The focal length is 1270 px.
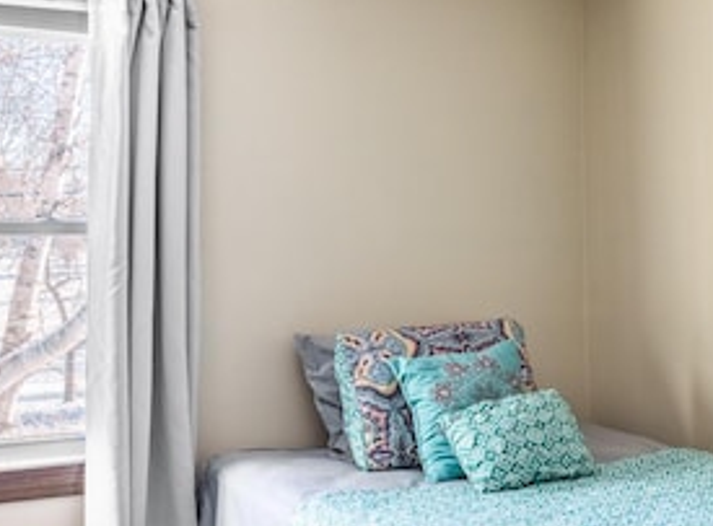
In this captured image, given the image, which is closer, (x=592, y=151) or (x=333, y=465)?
(x=333, y=465)

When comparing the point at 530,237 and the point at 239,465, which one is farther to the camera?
the point at 530,237

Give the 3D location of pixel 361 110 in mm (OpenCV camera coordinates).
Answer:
(21, -493, 4130)

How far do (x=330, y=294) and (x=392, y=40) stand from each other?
2.80 ft

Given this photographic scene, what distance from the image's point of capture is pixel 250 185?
3983mm

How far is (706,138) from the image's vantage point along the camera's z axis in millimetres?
3949

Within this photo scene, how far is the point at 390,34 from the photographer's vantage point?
417 centimetres

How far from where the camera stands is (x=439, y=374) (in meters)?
3.62

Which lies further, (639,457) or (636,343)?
(636,343)

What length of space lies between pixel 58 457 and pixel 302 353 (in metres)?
0.76

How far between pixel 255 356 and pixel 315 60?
3.10ft

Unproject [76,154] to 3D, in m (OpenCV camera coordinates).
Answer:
(-0.81, -0.32, 3.88)

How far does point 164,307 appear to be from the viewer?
376cm

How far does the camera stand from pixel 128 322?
3709mm

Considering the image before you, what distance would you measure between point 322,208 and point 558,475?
1.23 m

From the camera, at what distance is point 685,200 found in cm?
404

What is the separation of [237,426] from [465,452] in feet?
2.94

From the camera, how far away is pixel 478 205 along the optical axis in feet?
14.2

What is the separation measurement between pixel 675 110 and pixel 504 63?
2.07 ft

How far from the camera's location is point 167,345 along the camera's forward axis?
148 inches

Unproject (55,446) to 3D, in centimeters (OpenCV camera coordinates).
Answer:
(-86, 53, 384)
